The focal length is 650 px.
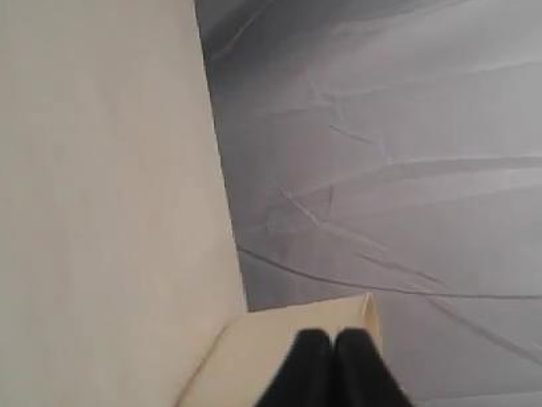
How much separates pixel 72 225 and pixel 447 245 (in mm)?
514

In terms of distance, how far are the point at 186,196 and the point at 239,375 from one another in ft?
0.55

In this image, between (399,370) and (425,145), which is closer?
(425,145)

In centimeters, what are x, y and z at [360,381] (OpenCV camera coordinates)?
(1.3, 2.6, 9.4)

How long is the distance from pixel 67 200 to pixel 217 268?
0.851 ft

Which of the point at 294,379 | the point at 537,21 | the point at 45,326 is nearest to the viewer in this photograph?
the point at 294,379

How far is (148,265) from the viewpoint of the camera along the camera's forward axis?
0.50m

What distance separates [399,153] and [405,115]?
1.89 inches

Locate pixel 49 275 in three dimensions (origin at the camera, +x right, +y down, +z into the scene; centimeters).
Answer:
(-12.4, 4.1, 38.4)

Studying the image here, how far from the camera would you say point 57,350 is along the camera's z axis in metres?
0.39

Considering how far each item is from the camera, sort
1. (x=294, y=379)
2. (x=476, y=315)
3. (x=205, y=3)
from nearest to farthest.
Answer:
(x=294, y=379)
(x=476, y=315)
(x=205, y=3)

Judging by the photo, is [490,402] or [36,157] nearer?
[36,157]

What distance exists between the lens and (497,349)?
2.635 ft

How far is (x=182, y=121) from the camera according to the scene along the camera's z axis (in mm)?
602

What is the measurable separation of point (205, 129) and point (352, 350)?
56.8 cm

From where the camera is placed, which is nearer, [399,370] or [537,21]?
[537,21]

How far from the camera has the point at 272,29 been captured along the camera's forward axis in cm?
87.8

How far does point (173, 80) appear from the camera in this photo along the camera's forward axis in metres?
0.59

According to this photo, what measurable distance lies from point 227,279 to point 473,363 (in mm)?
354

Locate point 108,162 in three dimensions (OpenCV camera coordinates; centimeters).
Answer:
(-11.1, -2.8, 46.2)

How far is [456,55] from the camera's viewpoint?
0.77 meters

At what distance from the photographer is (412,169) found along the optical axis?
0.80 metres

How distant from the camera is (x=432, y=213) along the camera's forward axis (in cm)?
79.7
